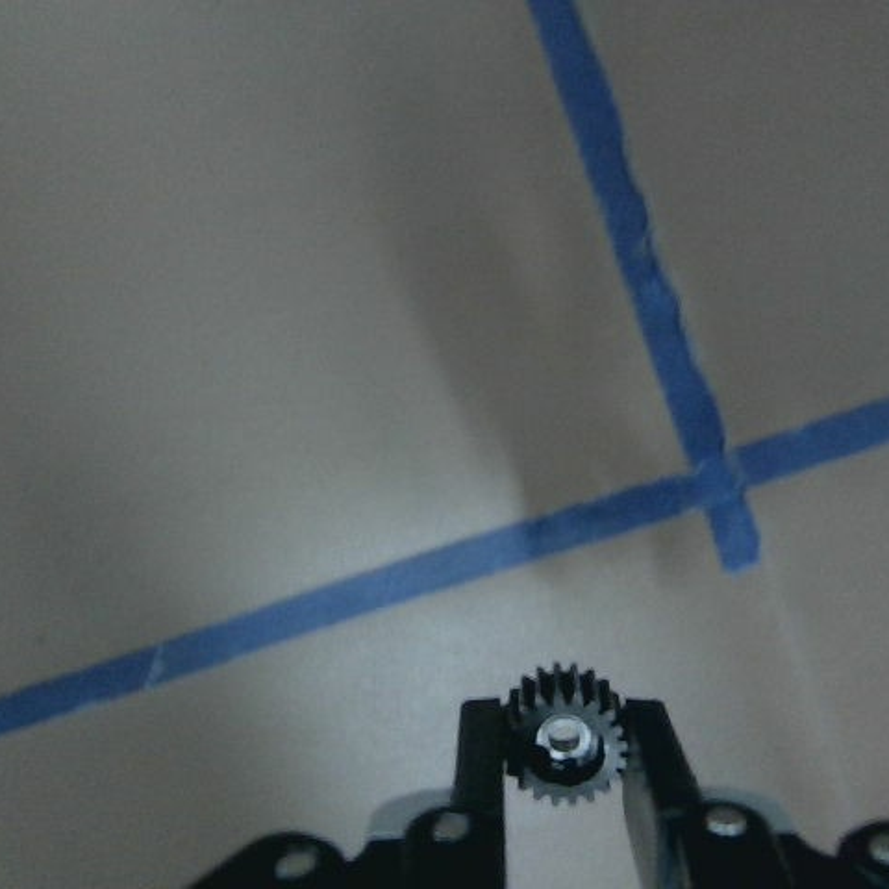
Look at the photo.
What width must the gripper clear to close on the toothed gear?
Answer: 0.018 m
What's the camera depth reading for the toothed gear?
[a] 0.317 m [b] 0.142 m [c] 0.212 m [d] 0.095 m
Answer: b
